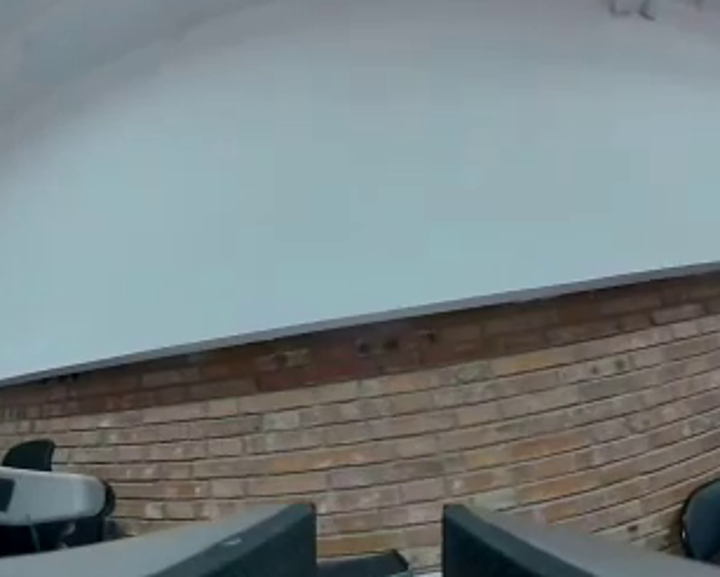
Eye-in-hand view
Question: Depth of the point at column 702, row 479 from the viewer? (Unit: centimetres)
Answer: 68.2cm

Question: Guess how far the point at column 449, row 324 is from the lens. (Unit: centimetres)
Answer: 99.3cm

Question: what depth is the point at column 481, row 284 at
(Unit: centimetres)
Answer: 87.6cm

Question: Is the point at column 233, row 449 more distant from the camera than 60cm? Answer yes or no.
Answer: yes

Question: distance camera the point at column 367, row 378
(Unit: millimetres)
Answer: 970mm

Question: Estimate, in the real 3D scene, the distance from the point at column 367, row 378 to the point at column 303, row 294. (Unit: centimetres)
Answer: 29.3cm

